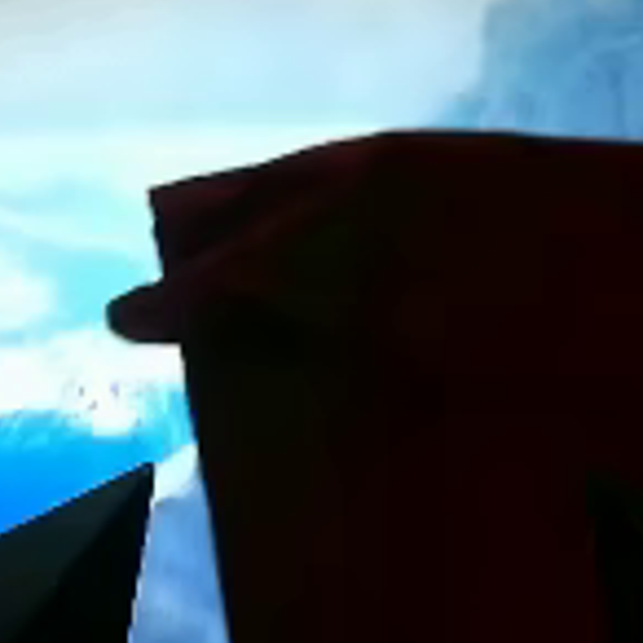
At what distance from the camera does the spot at (x=204, y=77) appear? Use a full sentence.
The photo places the spot at (x=204, y=77) at a depth of 42.0 cm.
So how far away from us is the spot at (x=28, y=270) in this picture? Use a full sentence.
The spot at (x=28, y=270) appears at a camera distance of 40.3 cm.
What's the distance between the spot at (x=204, y=77) and the spot at (x=121, y=90)? Use a full sentence.
Going straight from the spot at (x=204, y=77) to the spot at (x=121, y=90) covers 3.4 cm.
Estimate how far the spot at (x=28, y=270) lies from the spot at (x=125, y=301) in the physical scene. Use a full sentence.
Between the spot at (x=125, y=301) and the spot at (x=28, y=270), the distance is 4.2 cm.
